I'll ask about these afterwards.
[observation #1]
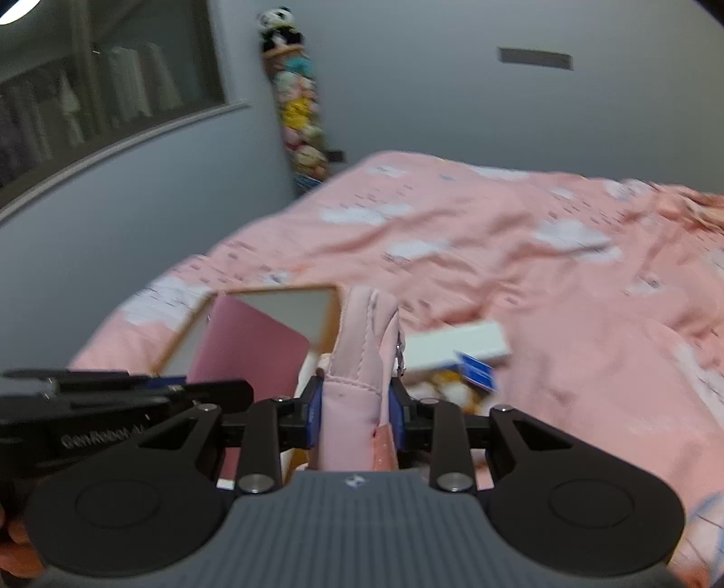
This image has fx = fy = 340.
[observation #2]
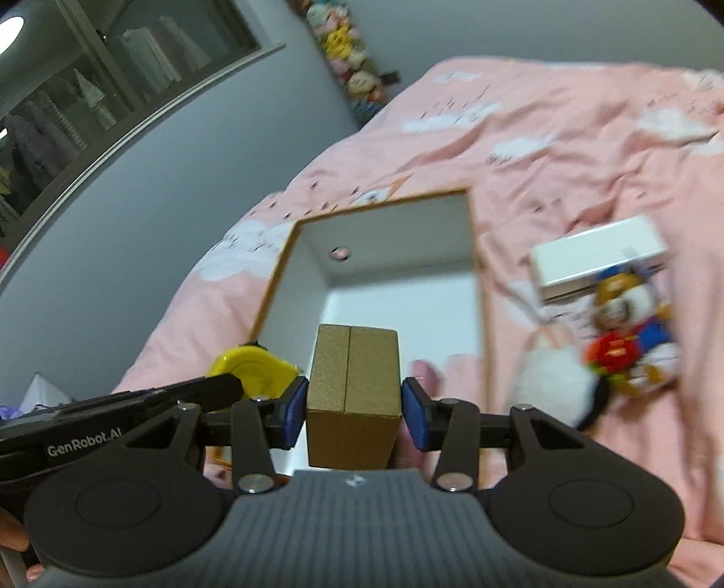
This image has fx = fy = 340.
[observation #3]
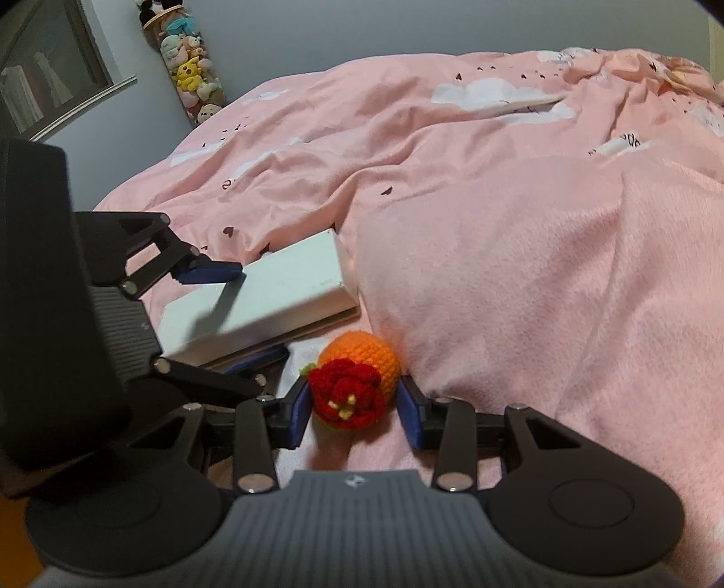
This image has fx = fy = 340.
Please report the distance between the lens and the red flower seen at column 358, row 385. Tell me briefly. Somewhere near 0.128 m.
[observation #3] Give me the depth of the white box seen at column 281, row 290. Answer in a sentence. I'd estimate 0.202 m.
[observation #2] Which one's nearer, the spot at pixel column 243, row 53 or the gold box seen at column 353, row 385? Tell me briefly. Closer: the gold box seen at column 353, row 385
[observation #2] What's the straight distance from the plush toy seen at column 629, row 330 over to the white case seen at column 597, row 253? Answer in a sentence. It comes to 0.099 m.
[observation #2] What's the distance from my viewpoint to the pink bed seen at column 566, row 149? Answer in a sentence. Its depth is about 0.421 m.
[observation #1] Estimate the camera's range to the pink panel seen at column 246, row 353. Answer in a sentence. That's 0.194 m.
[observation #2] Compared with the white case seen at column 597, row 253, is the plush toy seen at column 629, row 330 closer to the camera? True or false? true
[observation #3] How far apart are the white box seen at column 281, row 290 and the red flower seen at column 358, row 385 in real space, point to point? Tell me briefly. roughly 0.096 m
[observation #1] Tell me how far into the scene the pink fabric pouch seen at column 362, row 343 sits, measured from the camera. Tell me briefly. Estimated at 0.141 m.
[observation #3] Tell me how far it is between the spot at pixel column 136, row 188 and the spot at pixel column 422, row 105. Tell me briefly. Straight line: 0.546 m.
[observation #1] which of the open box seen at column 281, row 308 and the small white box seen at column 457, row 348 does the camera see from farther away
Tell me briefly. Farther: the open box
